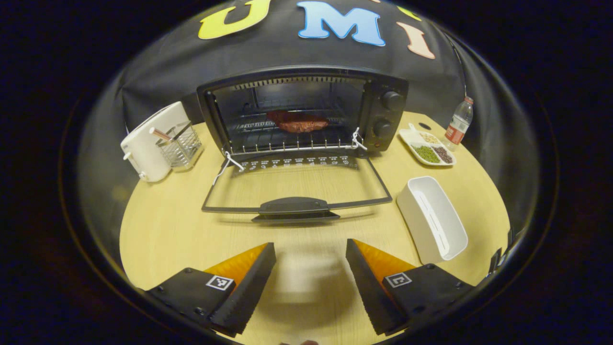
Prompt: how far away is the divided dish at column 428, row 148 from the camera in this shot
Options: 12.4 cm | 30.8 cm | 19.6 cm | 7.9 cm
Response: 30.8 cm

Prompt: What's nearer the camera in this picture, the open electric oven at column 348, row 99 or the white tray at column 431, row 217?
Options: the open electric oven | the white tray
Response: the white tray

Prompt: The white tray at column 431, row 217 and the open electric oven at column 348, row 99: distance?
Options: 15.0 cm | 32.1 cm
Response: 32.1 cm

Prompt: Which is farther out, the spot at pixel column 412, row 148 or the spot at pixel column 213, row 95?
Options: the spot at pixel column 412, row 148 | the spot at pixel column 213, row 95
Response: the spot at pixel column 412, row 148

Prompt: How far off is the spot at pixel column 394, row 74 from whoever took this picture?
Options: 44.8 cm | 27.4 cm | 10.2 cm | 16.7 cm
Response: 16.7 cm

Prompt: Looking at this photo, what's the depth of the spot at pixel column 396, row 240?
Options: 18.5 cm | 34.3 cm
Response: 18.5 cm

